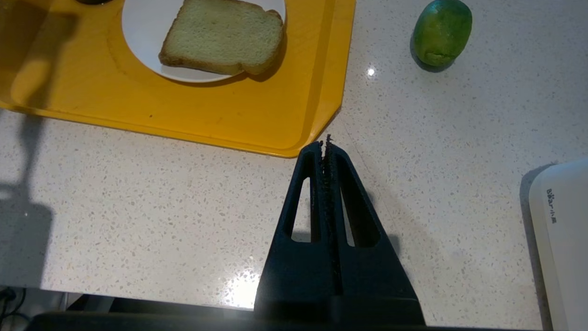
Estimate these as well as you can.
Q: How far back from the lens is point (x=562, y=128) in centimeters? Digits only.
A: 36.5
Q: depth from camera for point (x=146, y=207)
Answer in centimeters. Digits only.
A: 32.3
Q: What's the spatial distance between point (x=109, y=88) and point (x=37, y=238) in centimeters? Digits only.
A: 18.0
Q: What is the distance between point (x=562, y=128) and point (x=164, y=188), measured point to point in centimeters? Digits only.
A: 47.3
Q: From where this photo was taken, how far away is point (x=164, y=188) in centimeters? Digits only.
A: 32.9
Q: does point (x=210, y=301) sit closer to the lens than point (x=109, y=88) does
(Y/N)
A: Y
